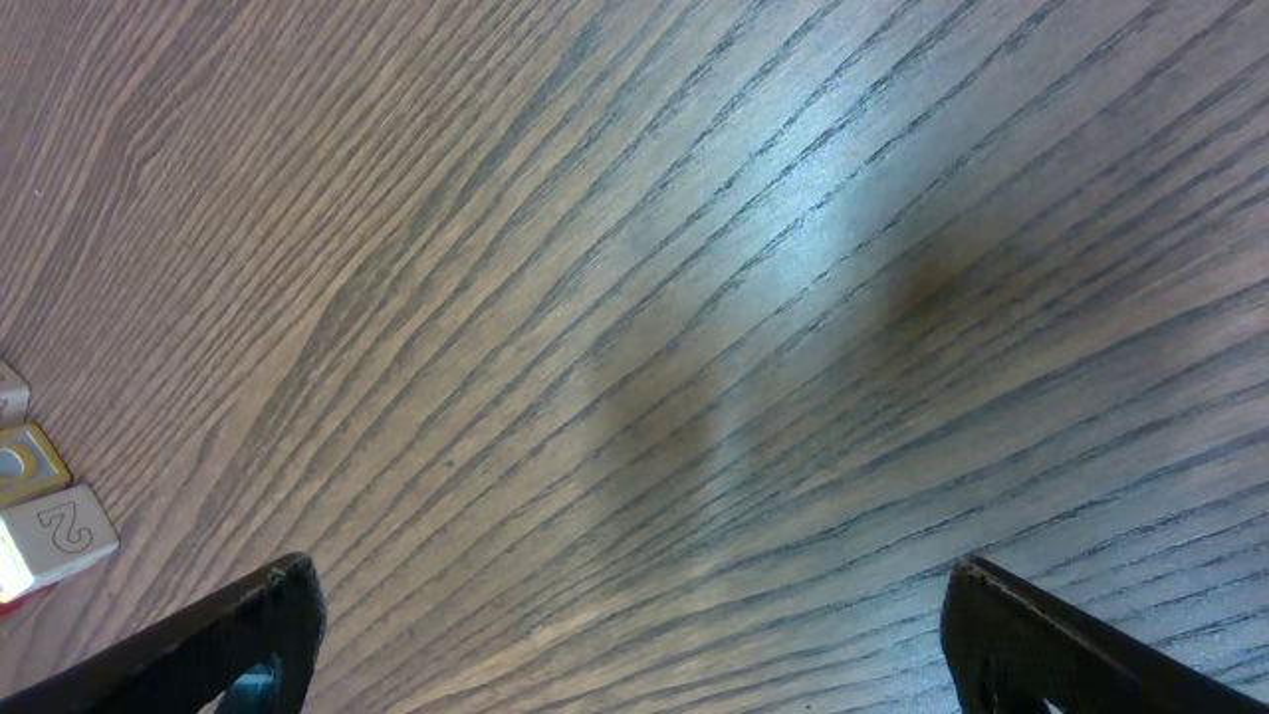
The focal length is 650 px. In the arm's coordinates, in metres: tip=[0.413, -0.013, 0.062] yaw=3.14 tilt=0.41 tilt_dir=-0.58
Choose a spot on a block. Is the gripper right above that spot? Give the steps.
Block: at (60, 536)
Going straight down, the gripper lands at: (726, 442)
Offset right in the picture ≈ -0.259 m
Offset up in the picture ≈ -0.068 m
Picture right, in the arm's axes = (cos(yaw), sin(yaw)) = (cos(3.14), sin(3.14)) = (-1.000, 0.002)
Picture up, in the arm's axes = (-sin(yaw), cos(yaw)) = (-0.002, -1.000)
Move = offset right × picture right + offset up × picture up = -0.259 × (-1.000, 0.002) + (-0.068) × (-0.002, -1.000) = (0.259, 0.067) m
Target = tip + move = (0.413, -0.013) + (0.259, 0.067) = (0.672, 0.054) m
Distance to move = √(0.259² + 0.067²) = 0.268 m
Lined up (within 0.02 m)? 0.268 ≥ 0.02, so no
